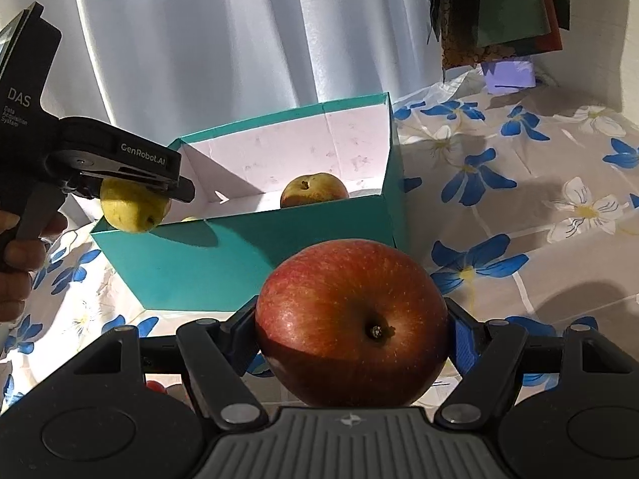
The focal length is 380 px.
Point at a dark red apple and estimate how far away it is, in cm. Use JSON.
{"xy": [352, 328], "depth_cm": 9.8}
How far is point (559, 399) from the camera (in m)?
0.054
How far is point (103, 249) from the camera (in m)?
0.308
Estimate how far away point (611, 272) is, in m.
0.264
